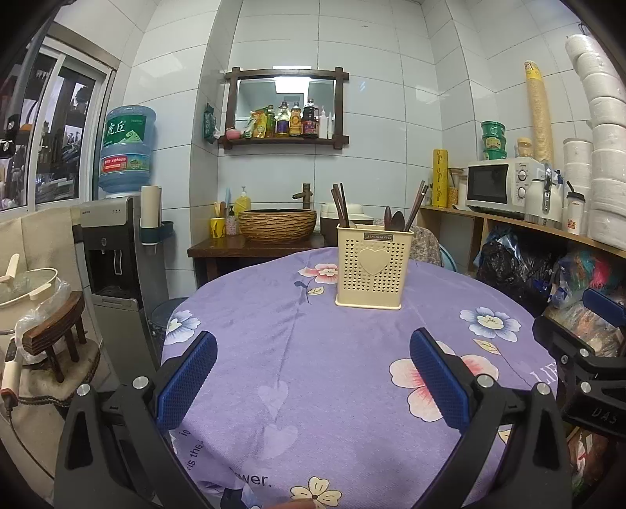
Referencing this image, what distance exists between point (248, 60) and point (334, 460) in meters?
1.828

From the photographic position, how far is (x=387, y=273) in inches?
17.00

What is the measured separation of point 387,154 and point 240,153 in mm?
906

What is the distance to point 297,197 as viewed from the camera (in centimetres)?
125.2

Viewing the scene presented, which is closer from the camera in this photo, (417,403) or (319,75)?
(417,403)

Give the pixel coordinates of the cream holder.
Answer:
[370,274]

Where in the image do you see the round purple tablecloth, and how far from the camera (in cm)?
[313,352], 31.8 cm

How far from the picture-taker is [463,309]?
433 millimetres

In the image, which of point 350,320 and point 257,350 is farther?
point 350,320

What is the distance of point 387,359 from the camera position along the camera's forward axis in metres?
0.302

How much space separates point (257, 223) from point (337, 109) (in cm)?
88.6

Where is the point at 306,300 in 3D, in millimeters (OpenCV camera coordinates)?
(-14, 75, 484)

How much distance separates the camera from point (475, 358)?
27.8cm

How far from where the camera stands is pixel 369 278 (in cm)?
44.2

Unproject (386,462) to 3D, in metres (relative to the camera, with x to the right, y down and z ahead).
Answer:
(0.065, 0.176, 0.150)

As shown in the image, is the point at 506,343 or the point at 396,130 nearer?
the point at 506,343

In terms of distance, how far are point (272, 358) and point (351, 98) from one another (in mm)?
1528

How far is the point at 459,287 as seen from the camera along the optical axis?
54.4cm

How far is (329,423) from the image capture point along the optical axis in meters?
0.201
